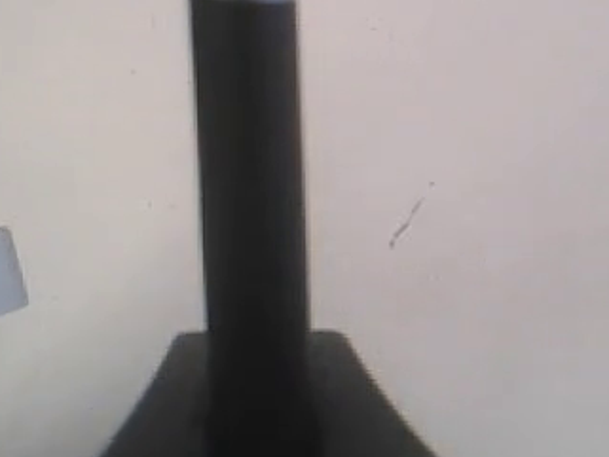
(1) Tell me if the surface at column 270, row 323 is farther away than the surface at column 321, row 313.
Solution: no
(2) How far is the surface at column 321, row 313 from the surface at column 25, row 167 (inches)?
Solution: 7.8 inches
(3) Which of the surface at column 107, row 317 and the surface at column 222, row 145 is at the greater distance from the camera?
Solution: the surface at column 107, row 317
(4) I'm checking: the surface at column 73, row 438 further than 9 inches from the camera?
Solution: yes
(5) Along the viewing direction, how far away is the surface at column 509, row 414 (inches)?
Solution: 12.4 inches
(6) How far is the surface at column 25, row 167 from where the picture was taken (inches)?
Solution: 18.7 inches
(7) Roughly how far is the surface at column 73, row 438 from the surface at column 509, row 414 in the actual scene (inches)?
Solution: 6.0 inches
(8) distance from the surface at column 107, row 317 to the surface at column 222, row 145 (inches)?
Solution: 12.2 inches
